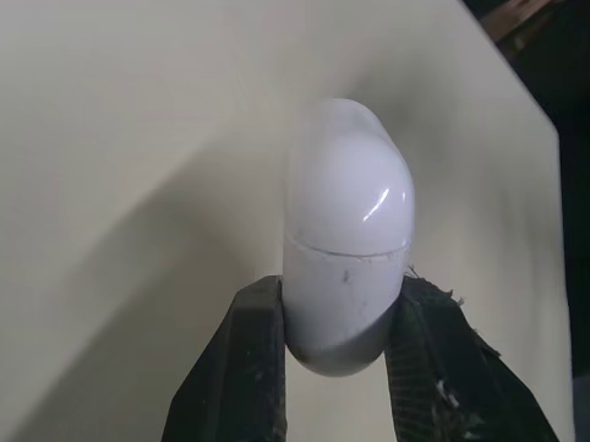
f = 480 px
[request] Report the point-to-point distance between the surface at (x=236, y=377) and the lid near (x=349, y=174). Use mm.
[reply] approximately 33 millimeters
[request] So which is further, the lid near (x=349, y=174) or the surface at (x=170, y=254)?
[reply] the surface at (x=170, y=254)
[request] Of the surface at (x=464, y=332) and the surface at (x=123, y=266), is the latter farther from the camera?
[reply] yes
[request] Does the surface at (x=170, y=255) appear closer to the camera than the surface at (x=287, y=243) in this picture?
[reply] no
